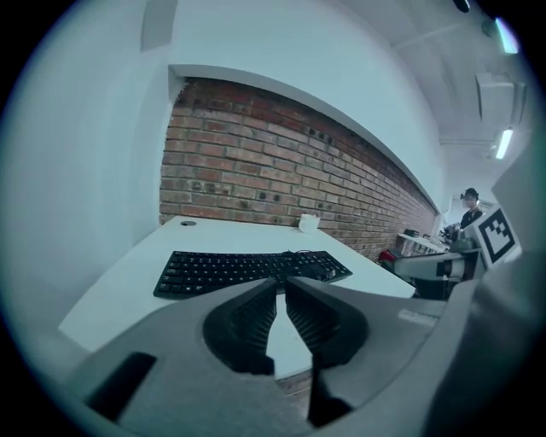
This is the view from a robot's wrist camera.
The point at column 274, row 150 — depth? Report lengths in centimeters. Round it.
Roughly 60 centimetres
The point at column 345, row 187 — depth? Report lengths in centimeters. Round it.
Roughly 79 centimetres
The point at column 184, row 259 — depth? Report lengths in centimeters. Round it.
Roughly 23 centimetres
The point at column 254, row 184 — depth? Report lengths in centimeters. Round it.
Roughly 62 centimetres
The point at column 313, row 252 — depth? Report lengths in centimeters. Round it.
Roughly 39 centimetres
